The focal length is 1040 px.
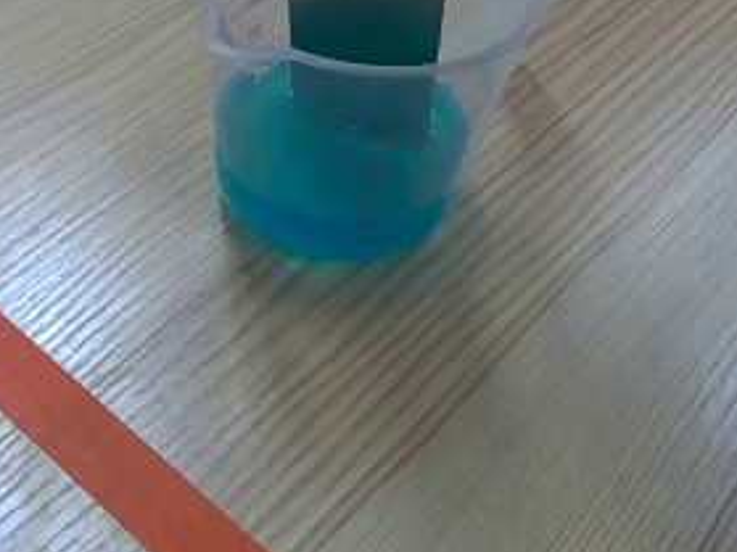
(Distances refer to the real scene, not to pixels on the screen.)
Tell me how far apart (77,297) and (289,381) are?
0.215 ft

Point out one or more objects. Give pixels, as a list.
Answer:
- clear beaker [357, 77]

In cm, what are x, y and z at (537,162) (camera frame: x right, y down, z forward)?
(5.5, -3.8, 34.9)

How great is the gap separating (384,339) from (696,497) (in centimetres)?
9.1

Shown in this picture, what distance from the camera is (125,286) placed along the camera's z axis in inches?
11.64

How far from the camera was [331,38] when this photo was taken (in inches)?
10.76

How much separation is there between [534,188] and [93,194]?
141mm

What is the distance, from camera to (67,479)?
0.26 m

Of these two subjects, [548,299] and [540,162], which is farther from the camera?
[540,162]

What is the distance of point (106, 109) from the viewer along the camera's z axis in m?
0.34

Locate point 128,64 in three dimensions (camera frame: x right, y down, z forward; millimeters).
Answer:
(-84, -74, 354)

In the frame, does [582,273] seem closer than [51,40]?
Yes

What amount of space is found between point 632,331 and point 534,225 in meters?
0.04

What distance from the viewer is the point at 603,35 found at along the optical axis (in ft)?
1.30

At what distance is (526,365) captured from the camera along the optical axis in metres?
0.30

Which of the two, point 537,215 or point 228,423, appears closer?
point 228,423

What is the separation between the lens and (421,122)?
0.27 meters

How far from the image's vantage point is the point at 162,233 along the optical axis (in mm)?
310
